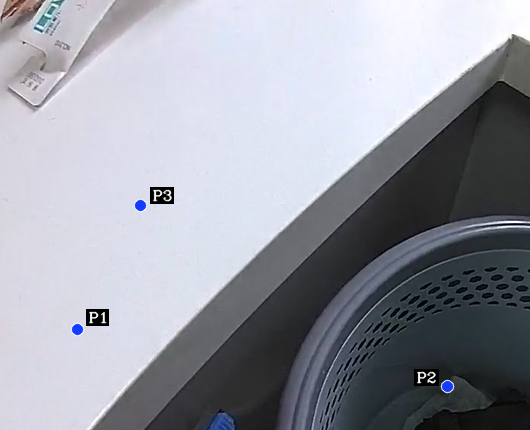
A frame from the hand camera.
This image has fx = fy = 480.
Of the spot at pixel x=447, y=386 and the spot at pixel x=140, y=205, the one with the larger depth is the spot at pixel x=447, y=386.
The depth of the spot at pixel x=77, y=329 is 17.0 cm.
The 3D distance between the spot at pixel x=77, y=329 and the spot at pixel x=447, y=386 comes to 37.0 cm.
